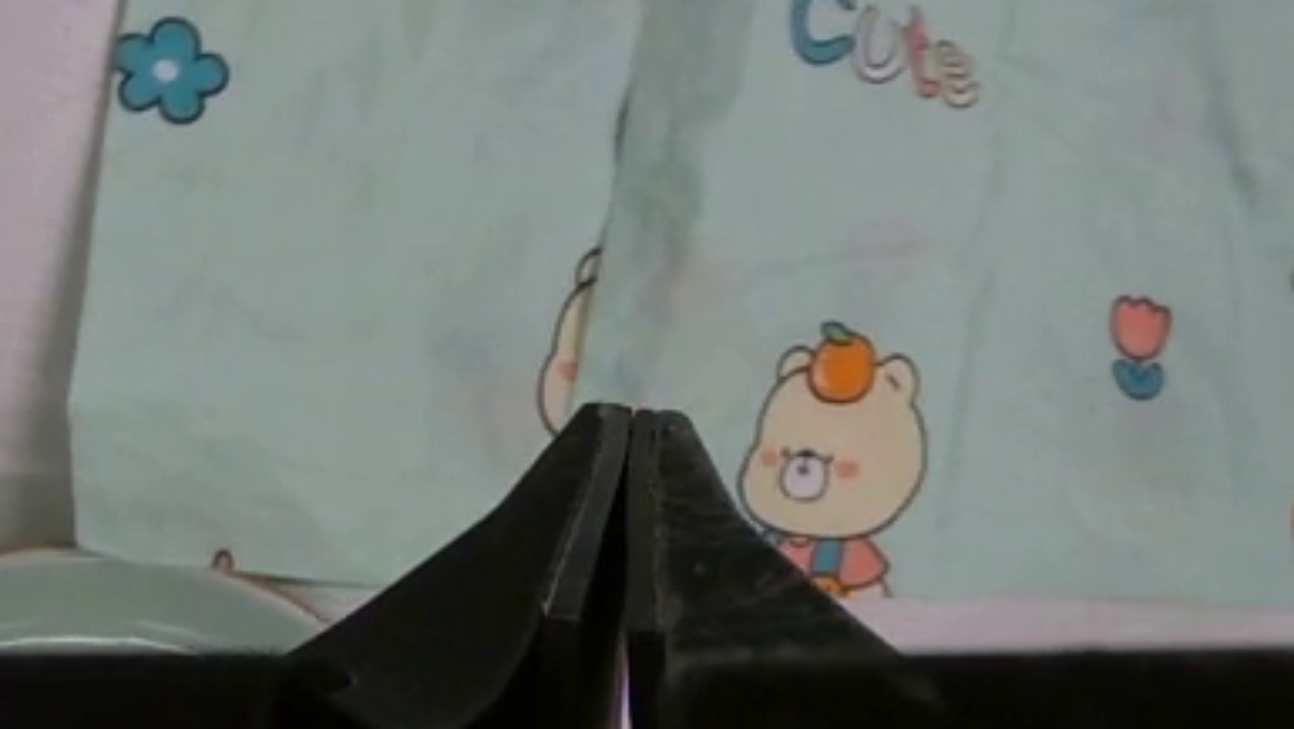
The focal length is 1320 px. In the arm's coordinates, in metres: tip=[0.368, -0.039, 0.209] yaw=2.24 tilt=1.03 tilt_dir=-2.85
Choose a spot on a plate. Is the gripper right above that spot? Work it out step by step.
Plate: pixel (31, 603)
Where the gripper would land: (224, 378)
Offset right in the image ≈ -0.043 m
Offset up in the image ≈ -0.049 m
Image right, in the arm's axes = (cos(yaw), sin(yaw)) = (cos(2.24), sin(2.24)) = (-0.620, 0.784)
Image up, in the arm's axes = (-sin(yaw), cos(yaw)) = (-0.784, -0.620)
Move = offset right × image right + offset up × image up = -0.043 × (-0.620, 0.784) + (-0.049) × (-0.784, -0.620) = (0.065, -0.003) m
New position = tip + move = (0.368, -0.039) + (0.065, -0.003) = (0.433, -0.042) m
Length of the move = √(0.065² + (-0.003)²) = 0.065 m
Lined up (within 0.02 m)? 0.065 ≥ 0.02, so no
